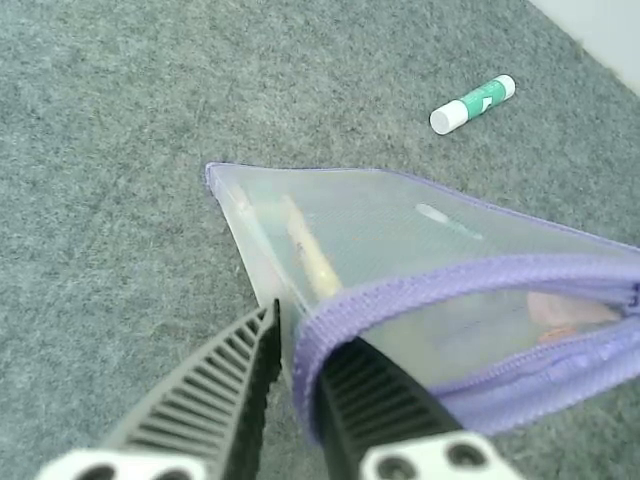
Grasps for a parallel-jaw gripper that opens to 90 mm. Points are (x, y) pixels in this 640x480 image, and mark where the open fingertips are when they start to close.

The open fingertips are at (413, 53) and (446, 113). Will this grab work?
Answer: No

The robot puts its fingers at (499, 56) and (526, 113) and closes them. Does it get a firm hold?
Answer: No

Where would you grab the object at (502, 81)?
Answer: [[461, 84], [485, 126]]

